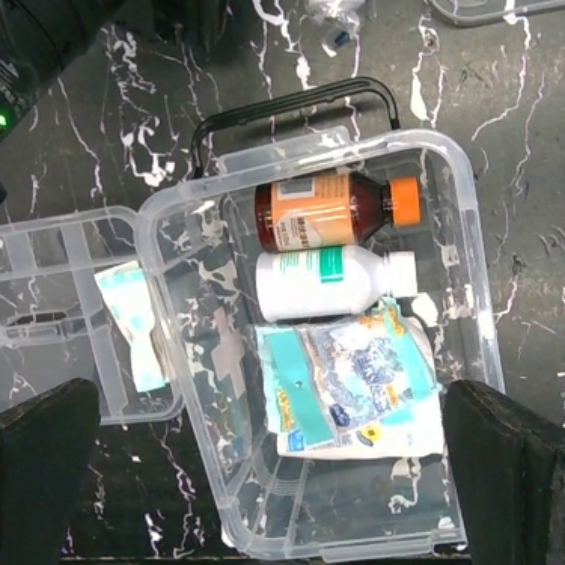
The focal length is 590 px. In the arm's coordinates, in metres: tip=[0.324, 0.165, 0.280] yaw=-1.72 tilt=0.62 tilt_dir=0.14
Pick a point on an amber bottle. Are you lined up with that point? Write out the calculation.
Amber bottle: pixel (323, 208)
Where the gripper would land, going straight down: (355, 247)
Offset right in the picture ≈ -0.019 m
Offset up in the picture ≈ 0.024 m
Picture right, in the arm's axes = (cos(yaw), sin(yaw)) = (cos(-1.72), sin(-1.72)) = (-0.149, -0.989)
Picture up, in the arm's axes = (-sin(yaw), cos(yaw)) = (0.989, -0.149)
Move = offset right · picture right + offset up · picture up = -0.019 · (-0.149, -0.989) + 0.024 · (0.989, -0.149) = (0.027, 0.015) m
Goal = tip + move = (0.324, 0.165) + (0.027, 0.015) = (0.351, 0.180) m
Distance to move = √(0.027² + 0.015²) = 0.031 m
Lined up (within 0.02 m)? 0.031 ≥ 0.02, so no
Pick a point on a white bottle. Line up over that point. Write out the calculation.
White bottle: pixel (323, 280)
Where the gripper would land, going straight down: (355, 247)
Offset right in the picture ≈ -0.019 m
Offset up in the picture ≈ -0.020 m
Picture right, in the arm's axes = (cos(yaw), sin(yaw)) = (cos(-1.72), sin(-1.72)) = (-0.149, -0.989)
Picture up, in the arm's axes = (-sin(yaw), cos(yaw)) = (0.989, -0.149)
Move = offset right · picture right + offset up · picture up = -0.019 · (-0.149, -0.989) + (-0.020) · (0.989, -0.149) = (-0.017, 0.022) m
Goal = tip + move = (0.324, 0.165) + (-0.017, 0.022) = (0.307, 0.187) m
Distance to move = √((-0.017)² + 0.022²) = 0.028 m
Lined up before moving (within 0.02 m)? 0.028 ≥ 0.02, so no
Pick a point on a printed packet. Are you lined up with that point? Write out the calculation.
Printed packet: pixel (350, 393)
Where the gripper would land, going straight down: (355, 247)
Offset right in the picture ≈ 0.001 m
Offset up in the picture ≈ -0.089 m
Picture right, in the arm's axes = (cos(yaw), sin(yaw)) = (cos(-1.72), sin(-1.72)) = (-0.149, -0.989)
Picture up, in the arm's axes = (-sin(yaw), cos(yaw)) = (0.989, -0.149)
Move = offset right · picture right + offset up · picture up = 0.001 · (-0.149, -0.989) + (-0.089) · (0.989, -0.149) = (-0.088, 0.012) m
Goal = tip + move = (0.324, 0.165) + (-0.088, 0.012) = (0.236, 0.177) m
Distance to move = √((-0.088)² + 0.012²) = 0.089 m
Lined up (within 0.02 m)? 0.089 ≥ 0.02, so no
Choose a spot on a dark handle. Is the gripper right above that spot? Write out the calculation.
Dark handle: pixel (294, 104)
Where the gripper would land, going straight down: (355, 247)
Offset right in the picture ≈ -0.044 m
Offset up in the picture ≈ 0.085 m
Picture right, in the arm's axes = (cos(yaw), sin(yaw)) = (cos(-1.72), sin(-1.72)) = (-0.149, -0.989)
Picture up, in the arm's axes = (-sin(yaw), cos(yaw)) = (0.989, -0.149)
Move = offset right · picture right + offset up · picture up = -0.044 · (-0.149, -0.989) + 0.085 · (0.989, -0.149) = (0.091, 0.031) m
Goal = tip + move = (0.324, 0.165) + (0.091, 0.031) = (0.415, 0.196) m
Distance to move = √(0.091² + 0.031²) = 0.096 m
Lined up (within 0.02 m)? 0.096 ≥ 0.02, so no
